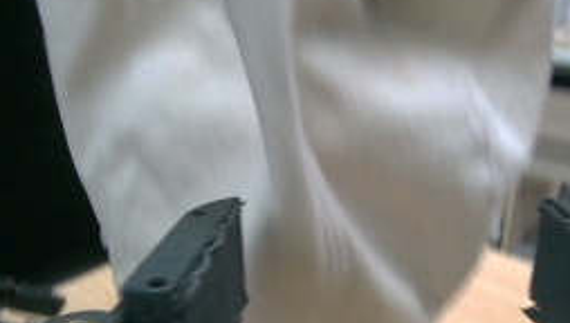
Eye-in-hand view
In this picture, how far from the camera is pixel (57, 301) (feet)? Format: JSON
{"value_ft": 1.5}

Checking: how far is pixel (34, 144) from pixel (39, 189) (feet)? Format: JSON
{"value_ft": 0.4}

Any idea how far pixel (104, 285) is from pixel (43, 245) (feet)? Format: JSON
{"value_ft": 2.9}

Tell me how far into the scene pixel (34, 66) sits, measured from the camera. [feet] Format: JSON
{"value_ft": 4.0}

If I'm looking through this camera, how far away is pixel (104, 285) (feet)? Format: JSON
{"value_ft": 1.9}

How much is the distance from pixel (34, 66) to pixel (57, 301) (feet)? Format: JSON
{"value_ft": 3.0}

